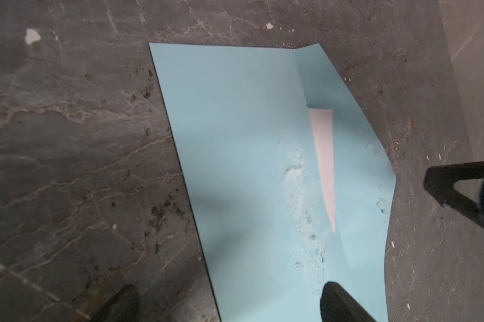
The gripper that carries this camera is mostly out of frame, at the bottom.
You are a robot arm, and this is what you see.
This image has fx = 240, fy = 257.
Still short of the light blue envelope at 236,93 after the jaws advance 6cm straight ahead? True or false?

True

